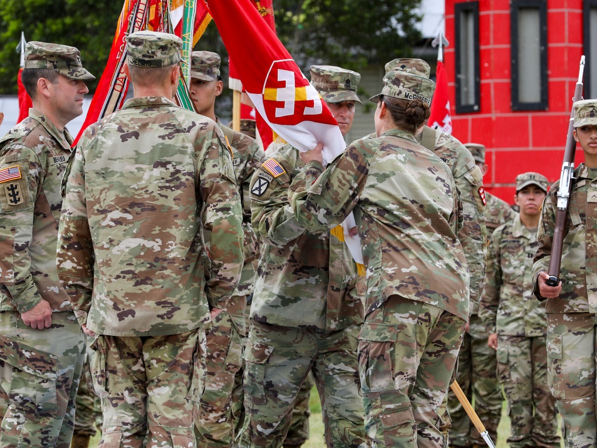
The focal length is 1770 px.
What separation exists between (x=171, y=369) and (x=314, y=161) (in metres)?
2.48

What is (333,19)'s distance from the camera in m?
42.5

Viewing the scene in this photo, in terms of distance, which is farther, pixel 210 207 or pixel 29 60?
pixel 29 60

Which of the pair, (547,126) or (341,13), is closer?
(547,126)

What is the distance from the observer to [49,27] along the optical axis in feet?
133

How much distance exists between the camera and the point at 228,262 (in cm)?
895

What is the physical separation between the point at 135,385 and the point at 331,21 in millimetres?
34295

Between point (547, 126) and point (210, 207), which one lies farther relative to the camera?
point (547, 126)

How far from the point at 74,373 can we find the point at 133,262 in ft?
8.12

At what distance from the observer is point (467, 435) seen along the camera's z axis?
17355 mm

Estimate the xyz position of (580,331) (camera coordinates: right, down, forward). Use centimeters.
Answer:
(192, 73, 1205)

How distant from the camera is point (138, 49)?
8.81 meters

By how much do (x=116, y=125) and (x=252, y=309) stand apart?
2.87 m

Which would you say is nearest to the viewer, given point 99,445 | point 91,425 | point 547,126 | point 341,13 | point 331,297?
point 99,445

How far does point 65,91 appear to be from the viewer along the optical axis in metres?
11.3

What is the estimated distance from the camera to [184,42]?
39.0ft

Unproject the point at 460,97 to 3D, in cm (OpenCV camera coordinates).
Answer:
(243, -190, 2652)

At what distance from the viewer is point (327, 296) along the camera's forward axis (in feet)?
36.3

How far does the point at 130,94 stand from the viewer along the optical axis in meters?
15.3

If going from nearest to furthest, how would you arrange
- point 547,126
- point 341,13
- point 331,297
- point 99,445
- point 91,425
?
point 99,445, point 331,297, point 91,425, point 547,126, point 341,13

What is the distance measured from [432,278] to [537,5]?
16950 millimetres

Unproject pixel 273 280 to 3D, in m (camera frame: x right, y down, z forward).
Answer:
(-0.16, 0.36, 11.34)

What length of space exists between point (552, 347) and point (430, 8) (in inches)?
1344
